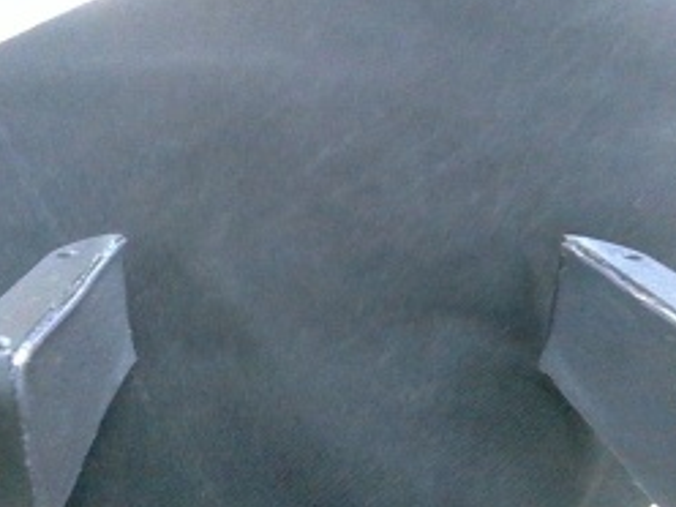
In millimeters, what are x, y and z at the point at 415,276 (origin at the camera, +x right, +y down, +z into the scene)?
(16, 5, 126)

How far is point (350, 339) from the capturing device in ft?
0.385

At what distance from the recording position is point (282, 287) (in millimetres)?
123

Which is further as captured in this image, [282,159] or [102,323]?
[282,159]

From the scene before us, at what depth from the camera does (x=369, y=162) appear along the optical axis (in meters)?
0.142

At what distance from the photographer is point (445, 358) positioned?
117mm

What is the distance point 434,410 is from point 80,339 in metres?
0.062

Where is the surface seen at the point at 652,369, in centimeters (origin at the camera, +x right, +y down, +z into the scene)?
(4.1, 1.5, 8.1)

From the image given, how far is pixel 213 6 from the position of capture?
0.162 m

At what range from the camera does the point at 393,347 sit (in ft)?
0.385

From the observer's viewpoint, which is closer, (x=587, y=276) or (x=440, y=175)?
(x=587, y=276)

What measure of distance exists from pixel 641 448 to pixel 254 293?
0.071 m

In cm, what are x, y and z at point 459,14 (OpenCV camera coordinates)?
(3.4, -6.7, 16.6)

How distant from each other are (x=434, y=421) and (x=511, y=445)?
0.53 inches

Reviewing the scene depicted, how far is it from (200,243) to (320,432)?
49mm

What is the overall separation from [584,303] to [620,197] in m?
0.050

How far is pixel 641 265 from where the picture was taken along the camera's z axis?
0.092 metres

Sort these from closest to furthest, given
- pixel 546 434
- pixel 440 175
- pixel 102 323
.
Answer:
pixel 102 323 < pixel 546 434 < pixel 440 175

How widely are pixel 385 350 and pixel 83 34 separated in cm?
11.9

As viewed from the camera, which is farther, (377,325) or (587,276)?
(377,325)

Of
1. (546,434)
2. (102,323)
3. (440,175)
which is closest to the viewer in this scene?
(102,323)

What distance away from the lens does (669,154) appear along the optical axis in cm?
14.3

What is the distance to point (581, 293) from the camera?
97mm
